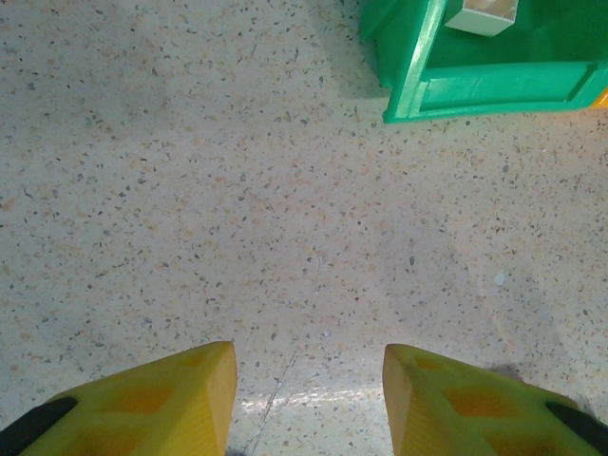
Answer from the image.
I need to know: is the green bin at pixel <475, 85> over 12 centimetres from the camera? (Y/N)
Y
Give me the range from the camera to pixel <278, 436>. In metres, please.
Approximately 0.221 metres.
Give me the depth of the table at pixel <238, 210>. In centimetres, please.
Somewhere near 20.7 centimetres.
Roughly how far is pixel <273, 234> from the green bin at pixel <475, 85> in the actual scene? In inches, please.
They're about 5.1 inches apart.
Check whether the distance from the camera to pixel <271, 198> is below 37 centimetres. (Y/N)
Y
